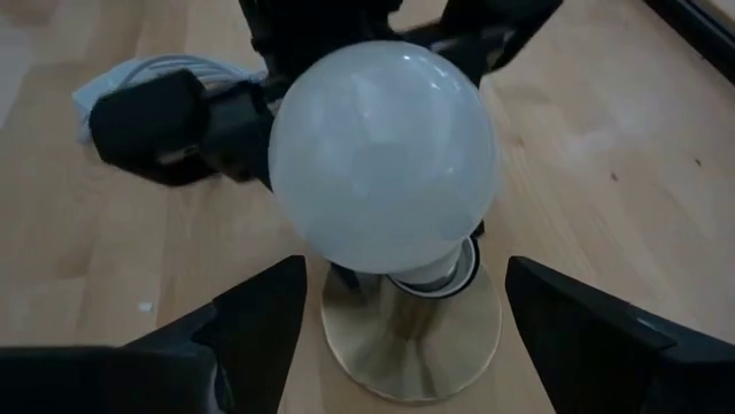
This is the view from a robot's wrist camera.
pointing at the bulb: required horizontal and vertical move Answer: 0.008 meters to the left; 0.038 meters up
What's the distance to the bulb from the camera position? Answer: about 0.080 meters
